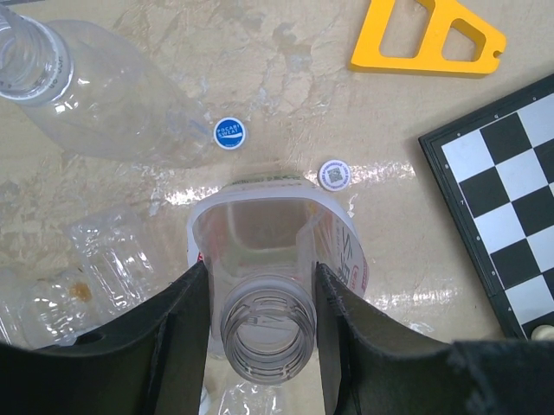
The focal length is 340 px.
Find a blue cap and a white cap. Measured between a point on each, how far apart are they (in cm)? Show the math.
Blue cap: at (229, 133), depth ≈ 30.3 cm
White cap: at (333, 173), depth ≈ 30.6 cm
Gap in the image plane ≈ 10.0 cm
Depth gap = 30.6 - 30.3 = 0.3 cm
Total distance = √(gap in the image plane² + depth gap²) = √(10.0² + 0.3²) = 10.0 cm
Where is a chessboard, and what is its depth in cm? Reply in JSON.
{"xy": [511, 216], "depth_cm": 29.7}
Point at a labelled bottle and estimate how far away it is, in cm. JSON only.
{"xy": [260, 229], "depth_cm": 16.1}
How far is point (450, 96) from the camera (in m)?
0.309
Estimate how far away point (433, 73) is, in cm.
30.1
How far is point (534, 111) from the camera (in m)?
0.289
